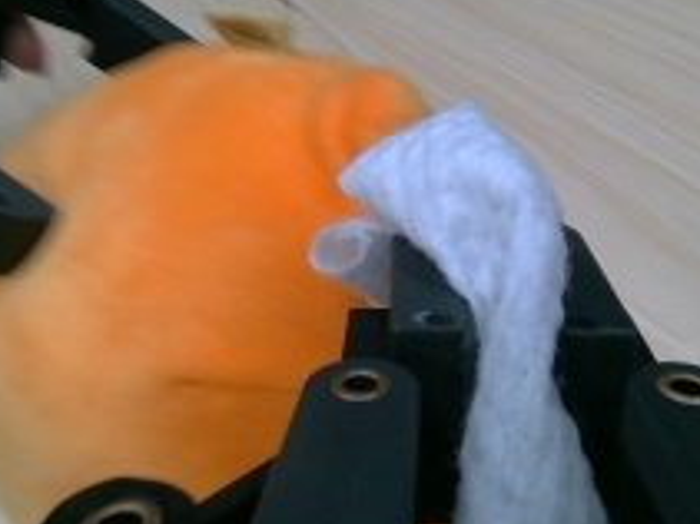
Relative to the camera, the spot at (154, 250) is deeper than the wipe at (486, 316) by 30 mm.
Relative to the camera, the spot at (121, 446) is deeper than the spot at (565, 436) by 29 mm.
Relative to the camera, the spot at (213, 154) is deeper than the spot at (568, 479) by 51 mm.
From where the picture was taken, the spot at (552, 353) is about 78 mm away.
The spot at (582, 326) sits 78 mm from the camera.
